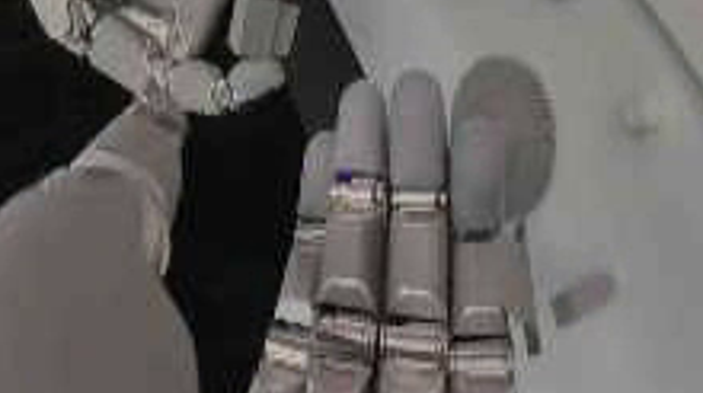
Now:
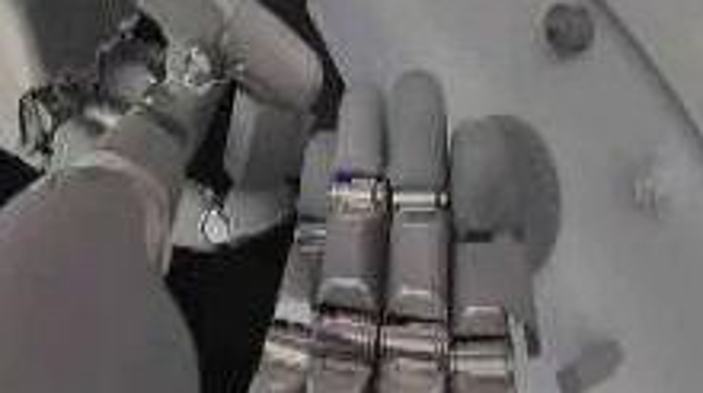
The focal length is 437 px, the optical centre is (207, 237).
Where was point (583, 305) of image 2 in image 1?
[578, 236]
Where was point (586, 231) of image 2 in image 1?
[580, 163]
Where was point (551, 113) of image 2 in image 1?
[545, 50]
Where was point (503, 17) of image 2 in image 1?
out of view
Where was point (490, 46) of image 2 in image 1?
out of view
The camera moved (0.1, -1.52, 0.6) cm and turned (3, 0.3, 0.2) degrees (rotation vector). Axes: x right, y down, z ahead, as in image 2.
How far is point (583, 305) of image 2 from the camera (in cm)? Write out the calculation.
In image 1: (578, 236)
Lens distortion: too large to triangulate
Estimated depth ≈ 13.4 cm
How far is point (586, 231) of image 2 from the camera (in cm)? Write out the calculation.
In image 1: (580, 163)
Lens distortion: too large to triangulate
Estimated depth ≈ 13.0 cm
